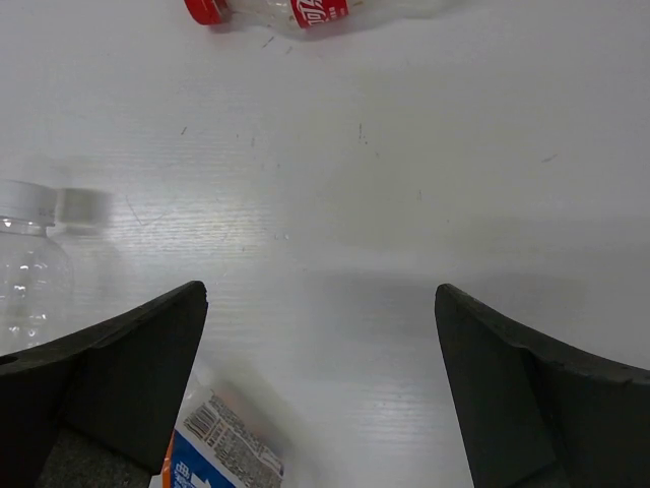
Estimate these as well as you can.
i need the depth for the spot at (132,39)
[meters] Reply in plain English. The spot at (132,39) sits about 0.262 meters away.
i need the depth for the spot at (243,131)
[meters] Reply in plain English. The spot at (243,131) sits about 0.260 meters away.
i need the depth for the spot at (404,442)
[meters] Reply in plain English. The spot at (404,442) sits about 0.258 meters away.
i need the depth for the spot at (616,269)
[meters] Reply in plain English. The spot at (616,269) sits about 0.255 meters away.
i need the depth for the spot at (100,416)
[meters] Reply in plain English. The spot at (100,416) sits about 0.085 meters away.
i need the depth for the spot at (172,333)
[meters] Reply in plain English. The spot at (172,333) sits about 0.121 meters away.
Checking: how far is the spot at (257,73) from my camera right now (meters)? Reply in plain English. 0.260 meters, roughly.
